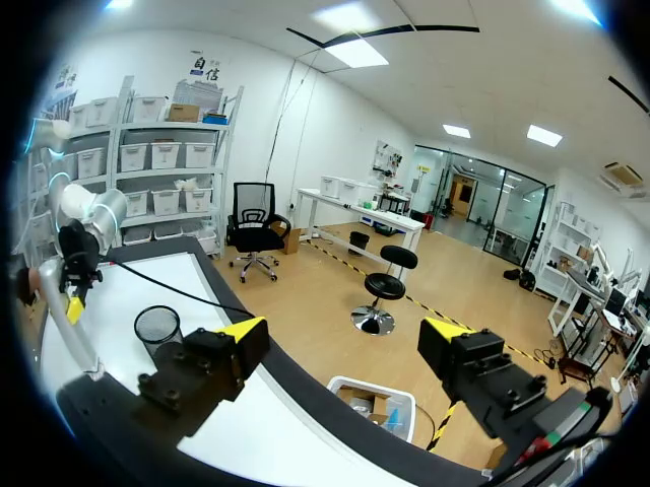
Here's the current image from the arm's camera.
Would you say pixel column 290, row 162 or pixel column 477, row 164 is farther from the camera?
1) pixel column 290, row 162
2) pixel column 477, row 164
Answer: 2
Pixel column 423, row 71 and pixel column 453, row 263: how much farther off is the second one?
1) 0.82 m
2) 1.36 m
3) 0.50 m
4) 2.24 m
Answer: 2
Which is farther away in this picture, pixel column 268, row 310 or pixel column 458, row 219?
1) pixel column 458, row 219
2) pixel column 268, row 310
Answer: 1
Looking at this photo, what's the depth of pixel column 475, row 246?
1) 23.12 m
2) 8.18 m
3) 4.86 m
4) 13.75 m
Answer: 3
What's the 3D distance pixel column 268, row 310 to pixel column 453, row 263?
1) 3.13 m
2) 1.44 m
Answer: 1
